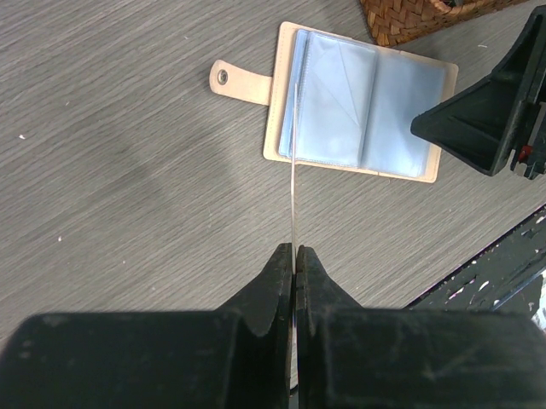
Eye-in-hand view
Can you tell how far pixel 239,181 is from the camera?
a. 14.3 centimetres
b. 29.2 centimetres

b.

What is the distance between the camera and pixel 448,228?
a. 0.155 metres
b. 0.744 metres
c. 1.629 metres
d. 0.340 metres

d.

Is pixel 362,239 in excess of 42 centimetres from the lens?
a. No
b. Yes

a.

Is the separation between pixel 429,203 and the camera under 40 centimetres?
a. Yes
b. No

a.

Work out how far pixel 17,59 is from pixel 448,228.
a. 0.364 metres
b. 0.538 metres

a.

